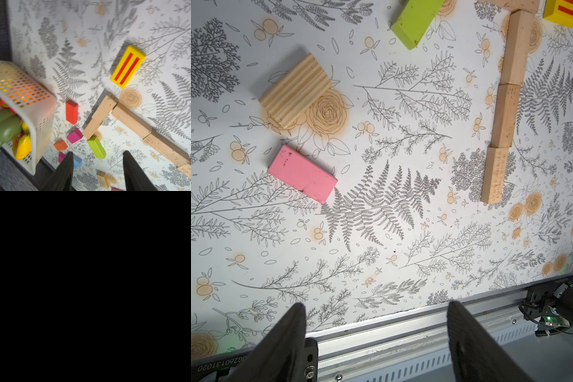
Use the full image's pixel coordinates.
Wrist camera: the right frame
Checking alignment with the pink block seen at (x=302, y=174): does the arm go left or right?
Left.

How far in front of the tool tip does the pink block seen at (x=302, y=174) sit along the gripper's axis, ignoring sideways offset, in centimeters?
12.7 centimeters.

